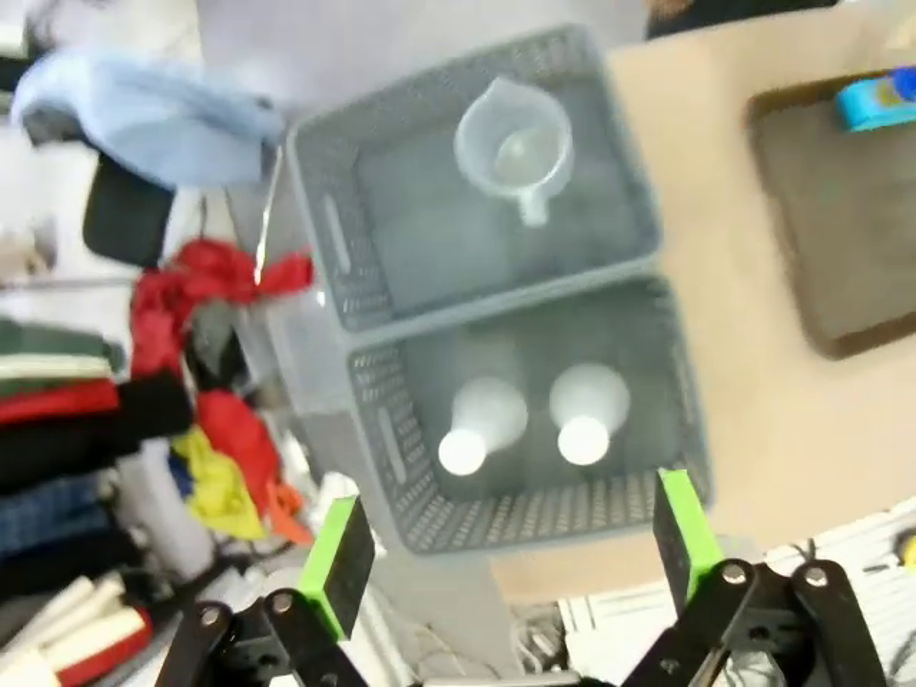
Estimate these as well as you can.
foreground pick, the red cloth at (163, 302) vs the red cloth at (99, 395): red cloth at (99, 395)
